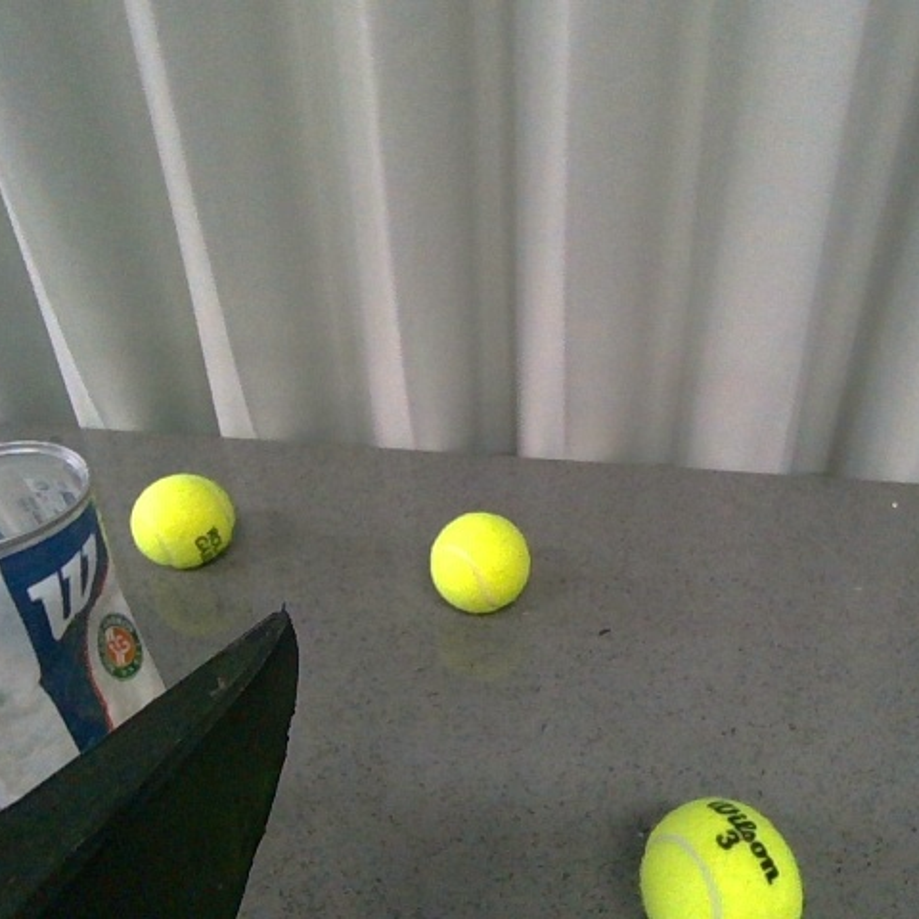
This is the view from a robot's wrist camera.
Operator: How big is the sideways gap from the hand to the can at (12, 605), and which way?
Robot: left by 18.0 centimeters
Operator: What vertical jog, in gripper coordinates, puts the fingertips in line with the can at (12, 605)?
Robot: down by 9.2 centimeters
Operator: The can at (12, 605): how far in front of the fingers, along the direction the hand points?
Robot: 11.4 centimeters
